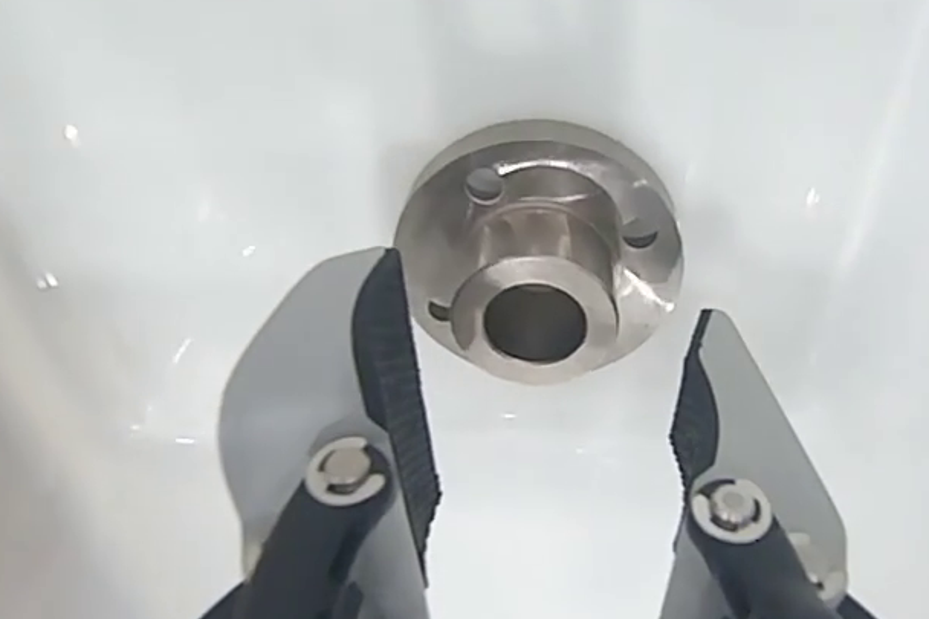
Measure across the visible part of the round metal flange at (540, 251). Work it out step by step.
True size: about 4.7 cm
Edges: (507, 124), (574, 377)
Size in pixels = sqrt((574 - 507)^2 + (377 - 124)^2) = 262 px
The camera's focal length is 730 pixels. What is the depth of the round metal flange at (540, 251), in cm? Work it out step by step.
Depth = focal length * true size / size in pixels = 730 * 4.7 / 262 = 13.1 cm
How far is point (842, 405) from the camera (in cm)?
17.5
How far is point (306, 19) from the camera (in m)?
0.119
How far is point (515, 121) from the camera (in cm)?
13.0
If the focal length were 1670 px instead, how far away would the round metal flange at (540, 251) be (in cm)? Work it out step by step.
Depth = focal length * true size / size in pixels = 1670 * 4.7 / 262 = 30.0 cm
